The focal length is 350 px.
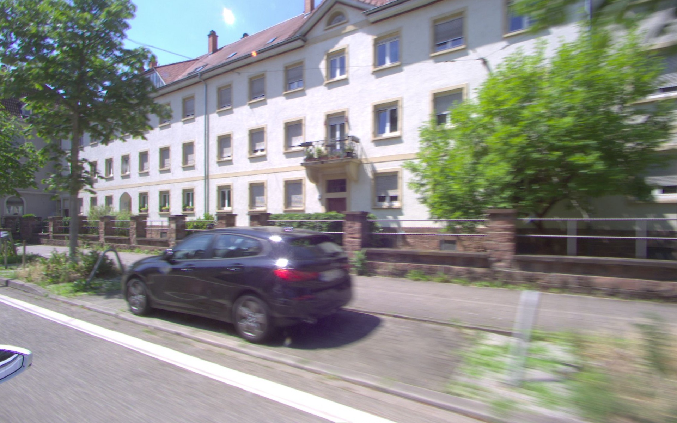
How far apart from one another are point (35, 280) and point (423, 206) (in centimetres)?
1257

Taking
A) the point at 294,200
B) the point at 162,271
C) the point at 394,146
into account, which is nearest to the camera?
the point at 162,271

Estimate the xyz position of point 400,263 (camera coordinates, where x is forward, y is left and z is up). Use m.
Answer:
(8.46, -1.51, -1.07)

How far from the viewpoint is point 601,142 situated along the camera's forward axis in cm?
786

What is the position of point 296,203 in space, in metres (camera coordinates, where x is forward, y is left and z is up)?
(18.29, 2.26, 0.74)

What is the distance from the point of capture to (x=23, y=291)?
26.1 feet

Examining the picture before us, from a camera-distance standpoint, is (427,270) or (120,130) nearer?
(427,270)

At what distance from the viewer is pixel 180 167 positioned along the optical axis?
77.3ft

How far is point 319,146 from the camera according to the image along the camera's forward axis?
17265 millimetres

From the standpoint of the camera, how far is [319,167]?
55.8 ft

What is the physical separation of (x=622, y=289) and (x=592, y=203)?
6270 millimetres

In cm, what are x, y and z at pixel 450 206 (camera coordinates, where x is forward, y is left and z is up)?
(1006, -325, 34)

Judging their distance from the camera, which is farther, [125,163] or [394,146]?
[125,163]

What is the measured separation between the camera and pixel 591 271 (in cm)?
647

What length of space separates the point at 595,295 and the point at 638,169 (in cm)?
538

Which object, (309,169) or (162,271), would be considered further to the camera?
(309,169)

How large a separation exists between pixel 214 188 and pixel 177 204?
4.01 meters

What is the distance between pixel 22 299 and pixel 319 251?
6.66m

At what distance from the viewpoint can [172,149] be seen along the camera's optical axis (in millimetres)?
24122

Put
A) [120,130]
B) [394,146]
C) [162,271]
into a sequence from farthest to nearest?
[394,146]
[120,130]
[162,271]

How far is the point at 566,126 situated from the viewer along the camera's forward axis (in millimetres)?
7790

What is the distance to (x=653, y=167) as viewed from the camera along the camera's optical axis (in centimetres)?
861

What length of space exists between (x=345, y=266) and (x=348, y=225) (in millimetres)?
4191
